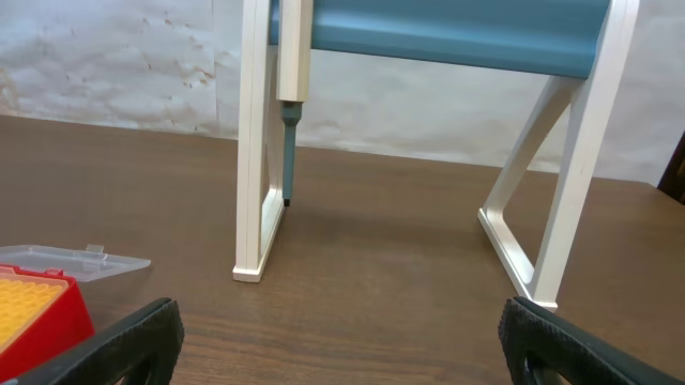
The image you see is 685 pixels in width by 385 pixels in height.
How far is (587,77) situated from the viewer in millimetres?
276

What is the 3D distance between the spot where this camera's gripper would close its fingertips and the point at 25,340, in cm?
21.0

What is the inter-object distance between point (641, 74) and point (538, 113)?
0.406m

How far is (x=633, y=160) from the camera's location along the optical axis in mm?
642

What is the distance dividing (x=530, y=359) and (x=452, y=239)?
1.194 ft

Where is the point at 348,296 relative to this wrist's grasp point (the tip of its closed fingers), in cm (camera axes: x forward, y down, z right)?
(23.6, 6.7, 0.8)

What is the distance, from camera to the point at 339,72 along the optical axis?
585 millimetres

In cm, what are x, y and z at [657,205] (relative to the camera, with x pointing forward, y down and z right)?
(56.6, 1.8, 51.7)

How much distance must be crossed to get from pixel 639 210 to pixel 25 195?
0.864 metres

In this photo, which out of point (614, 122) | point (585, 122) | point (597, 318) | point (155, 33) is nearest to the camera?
point (585, 122)

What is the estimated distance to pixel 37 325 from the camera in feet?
0.675

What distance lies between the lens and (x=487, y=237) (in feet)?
1.454

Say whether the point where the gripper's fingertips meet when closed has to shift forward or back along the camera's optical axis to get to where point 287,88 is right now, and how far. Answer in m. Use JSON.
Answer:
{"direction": "forward", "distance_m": 0.162}

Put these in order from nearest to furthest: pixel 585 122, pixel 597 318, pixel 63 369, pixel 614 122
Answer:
pixel 63 369
pixel 585 122
pixel 597 318
pixel 614 122

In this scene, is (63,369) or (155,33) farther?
(155,33)

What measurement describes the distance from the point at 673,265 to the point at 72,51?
931mm

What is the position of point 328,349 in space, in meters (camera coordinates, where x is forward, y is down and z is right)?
(0.283, 0.125, -0.010)

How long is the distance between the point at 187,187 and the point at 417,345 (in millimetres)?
356

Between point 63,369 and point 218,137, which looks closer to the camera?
point 63,369

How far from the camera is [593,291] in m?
0.373

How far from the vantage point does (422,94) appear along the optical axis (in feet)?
1.957

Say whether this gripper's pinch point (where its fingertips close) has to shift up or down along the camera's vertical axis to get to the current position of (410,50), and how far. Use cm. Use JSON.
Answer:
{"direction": "up", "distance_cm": 14.4}

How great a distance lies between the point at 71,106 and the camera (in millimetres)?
626

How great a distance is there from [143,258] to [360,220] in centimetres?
24.6

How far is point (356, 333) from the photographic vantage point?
30.0cm

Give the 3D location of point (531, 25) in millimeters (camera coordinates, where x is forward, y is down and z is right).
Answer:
(270, -132, 148)

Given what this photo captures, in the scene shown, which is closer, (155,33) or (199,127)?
(155,33)
